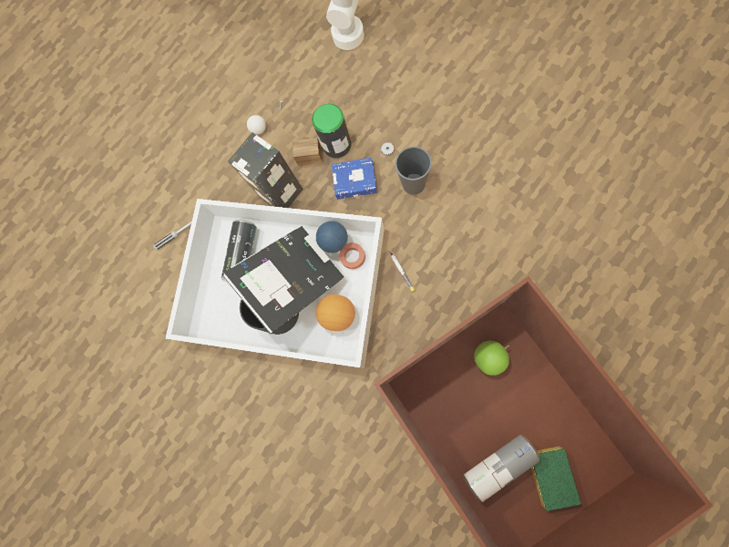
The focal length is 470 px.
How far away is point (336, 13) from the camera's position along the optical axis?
101.2cm

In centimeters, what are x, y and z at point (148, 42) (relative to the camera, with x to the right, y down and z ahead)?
(-55.2, -59.1, 119.1)

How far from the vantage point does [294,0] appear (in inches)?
45.95

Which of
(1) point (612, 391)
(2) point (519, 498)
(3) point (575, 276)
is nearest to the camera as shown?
(1) point (612, 391)

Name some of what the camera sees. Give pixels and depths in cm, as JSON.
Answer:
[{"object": "cup", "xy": [413, 168], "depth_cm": 100.7}, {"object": "box", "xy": [354, 178], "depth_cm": 101.8}, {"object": "screwdriver", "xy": [169, 237], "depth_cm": 105.3}, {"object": "sponge", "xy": [555, 479], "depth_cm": 83.9}]

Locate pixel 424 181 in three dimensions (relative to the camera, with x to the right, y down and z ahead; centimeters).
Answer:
(12.3, -18.8, 95.8)

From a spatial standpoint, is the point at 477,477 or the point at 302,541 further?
the point at 302,541

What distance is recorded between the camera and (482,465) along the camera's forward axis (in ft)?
2.714

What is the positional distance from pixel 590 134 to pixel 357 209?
529 millimetres

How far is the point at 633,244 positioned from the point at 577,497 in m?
0.501

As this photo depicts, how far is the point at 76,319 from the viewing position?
1052 mm

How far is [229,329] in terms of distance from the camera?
100.3cm

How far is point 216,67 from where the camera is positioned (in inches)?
45.33

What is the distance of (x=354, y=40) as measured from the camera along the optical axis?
1089 millimetres

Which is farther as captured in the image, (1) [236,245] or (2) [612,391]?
(1) [236,245]

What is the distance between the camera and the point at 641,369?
89.6 cm

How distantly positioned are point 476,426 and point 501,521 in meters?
0.172

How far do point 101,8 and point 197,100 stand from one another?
41.1cm
